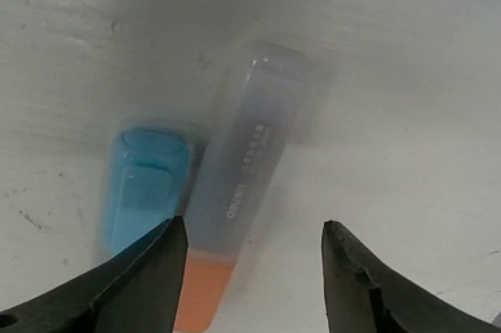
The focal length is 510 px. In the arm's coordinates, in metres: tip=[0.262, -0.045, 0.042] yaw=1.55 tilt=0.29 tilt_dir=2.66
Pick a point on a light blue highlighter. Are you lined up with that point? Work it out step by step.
Light blue highlighter: pixel (151, 159)
Going straight down, the gripper lands at: (247, 187)
Error right in the picture: about -0.028 m
Error up in the picture: about 0.012 m
Picture right, in the arm's axes = (cos(yaw), sin(yaw)) = (cos(1.55), sin(1.55)) = (0.021, 1.000)
Picture up, in the arm's axes = (-sin(yaw), cos(yaw)) = (-1.000, 0.021)
Move = error right * picture right + error up * picture up = -0.028 * (0.021, 1.000) + 0.012 * (-1.000, 0.021) = (-0.013, -0.028) m
New position = tip + move = (0.262, -0.045) + (-0.013, -0.028) = (0.249, -0.073) m
Length of the move = sqrt((-0.013)^2 + (-0.028)^2) = 0.031 m
Lined up (within 0.02 m)? 0.031 >= 0.02, so no
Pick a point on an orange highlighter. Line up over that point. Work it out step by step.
Orange highlighter: pixel (269, 88)
Going straight down, the gripper lands at: (247, 187)
Error right in the picture: about 0.008 m
Error up in the picture: about 0.030 m
Picture right, in the arm's axes = (cos(yaw), sin(yaw)) = (cos(1.55), sin(1.55)) = (0.021, 1.000)
Picture up, in the arm's axes = (-sin(yaw), cos(yaw)) = (-1.000, 0.021)
Move = error right * picture right + error up * picture up = 0.008 * (0.021, 1.000) + 0.030 * (-1.000, 0.021) = (-0.030, 0.009) m
New position = tip + move = (0.262, -0.045) + (-0.030, 0.009) = (0.232, -0.036) m
Length of the move = sqrt((-0.030)^2 + 0.009^2) = 0.031 m
Already lined up (within 0.02 m)? 0.031 >= 0.02, so no
